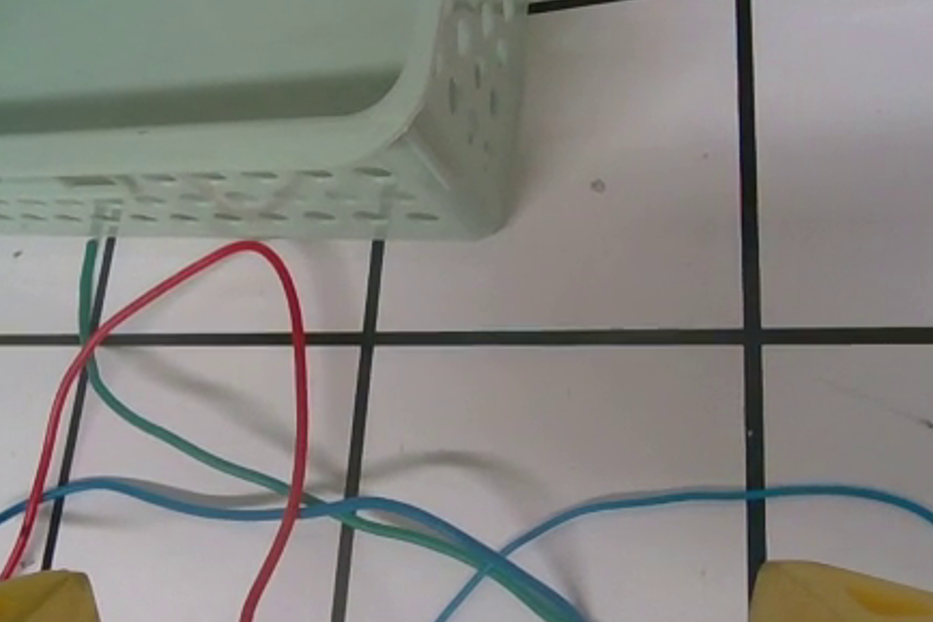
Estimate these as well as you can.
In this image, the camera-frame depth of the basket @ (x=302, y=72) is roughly 273 mm.
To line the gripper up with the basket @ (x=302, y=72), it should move 36 mm to the left and 15 mm up.
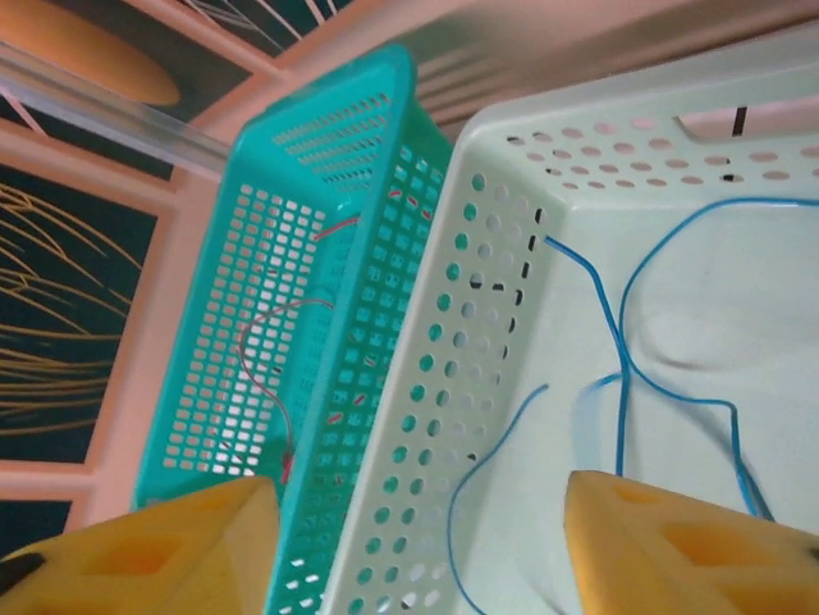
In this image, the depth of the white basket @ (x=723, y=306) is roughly 204 mm.
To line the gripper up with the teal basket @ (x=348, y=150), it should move 48 mm to the left and 13 mm up.
